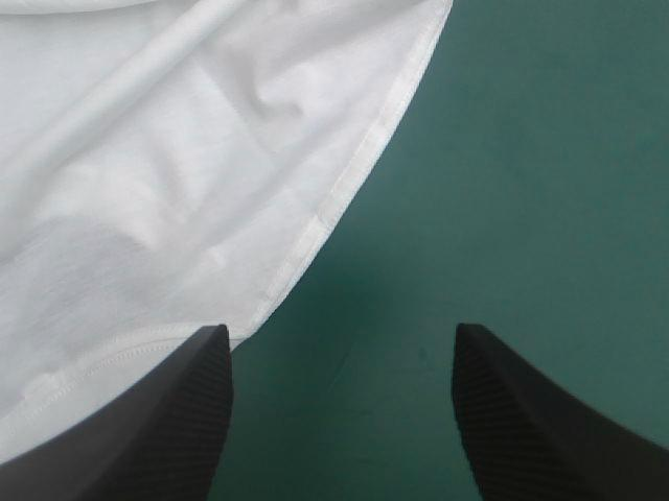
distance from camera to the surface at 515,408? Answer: 86 mm
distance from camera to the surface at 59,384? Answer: 227 mm
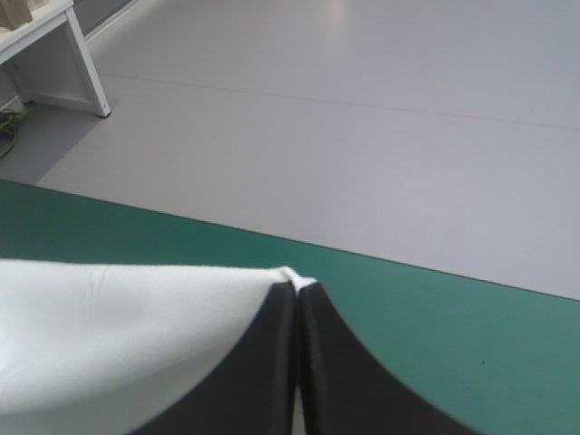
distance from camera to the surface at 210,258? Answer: 669 mm
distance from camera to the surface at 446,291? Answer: 609 mm
